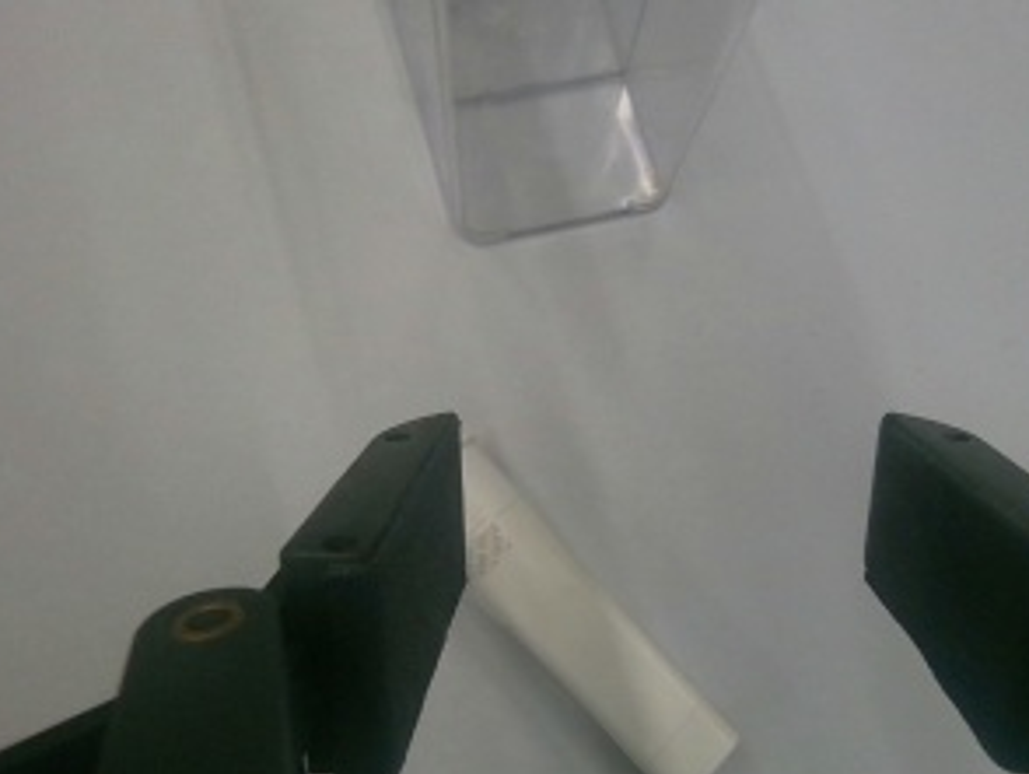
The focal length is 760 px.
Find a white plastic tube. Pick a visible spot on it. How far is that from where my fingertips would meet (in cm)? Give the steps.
Where the fingertips would meet: at (648, 464), depth ≈ 11.2 cm
White plastic tube: at (533, 586), depth ≈ 15.5 cm
Ahead = object depth - fingertip depth = 15.5 - 11.2 = 4.3 cm
Right of the fingertips ≈ -2.0 cm
Down from the fingertips ≈ 2.7 cm
Straight-line distance = √(ahead² + right² + down²) = √(4.3² + (-2.0)² + 2.7²) = 5.5 cm
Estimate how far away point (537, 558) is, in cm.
15.7
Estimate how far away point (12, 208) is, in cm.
17.8
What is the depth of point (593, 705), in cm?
15.3
